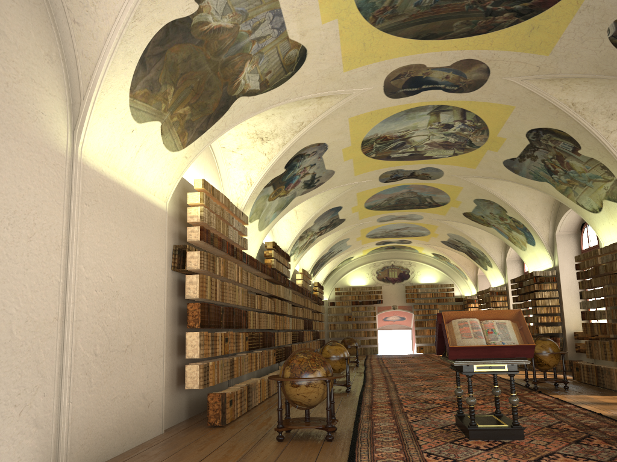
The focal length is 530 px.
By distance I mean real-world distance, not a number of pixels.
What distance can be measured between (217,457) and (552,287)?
56.3 feet

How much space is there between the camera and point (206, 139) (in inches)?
414

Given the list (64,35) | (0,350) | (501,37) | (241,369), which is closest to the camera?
(0,350)

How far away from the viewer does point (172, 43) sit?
7748mm

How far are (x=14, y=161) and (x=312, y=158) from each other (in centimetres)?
1046

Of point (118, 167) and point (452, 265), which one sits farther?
point (452, 265)

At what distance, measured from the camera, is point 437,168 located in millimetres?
19362

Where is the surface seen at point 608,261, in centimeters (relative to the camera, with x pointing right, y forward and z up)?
(819, 1460, -54)

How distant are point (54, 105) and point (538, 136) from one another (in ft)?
40.9

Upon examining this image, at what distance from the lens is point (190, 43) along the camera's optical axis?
8045 mm

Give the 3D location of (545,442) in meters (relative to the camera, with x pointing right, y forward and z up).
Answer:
(3.44, 7.76, -2.92)

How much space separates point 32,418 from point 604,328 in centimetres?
1435

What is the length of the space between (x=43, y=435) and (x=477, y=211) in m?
20.8

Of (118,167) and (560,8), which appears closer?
(118,167)

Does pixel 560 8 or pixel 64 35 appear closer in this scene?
pixel 64 35

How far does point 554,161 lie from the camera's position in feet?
51.2

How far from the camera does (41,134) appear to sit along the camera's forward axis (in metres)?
6.44

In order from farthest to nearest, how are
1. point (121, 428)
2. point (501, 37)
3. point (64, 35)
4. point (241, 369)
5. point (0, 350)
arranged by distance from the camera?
point (241, 369)
point (501, 37)
point (121, 428)
point (64, 35)
point (0, 350)

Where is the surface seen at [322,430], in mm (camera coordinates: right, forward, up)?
(237, 9322, -3299)

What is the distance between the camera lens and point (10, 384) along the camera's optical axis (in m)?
5.68

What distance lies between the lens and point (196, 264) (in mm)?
10391

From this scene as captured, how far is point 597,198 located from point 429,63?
741 centimetres

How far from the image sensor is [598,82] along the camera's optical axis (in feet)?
38.5
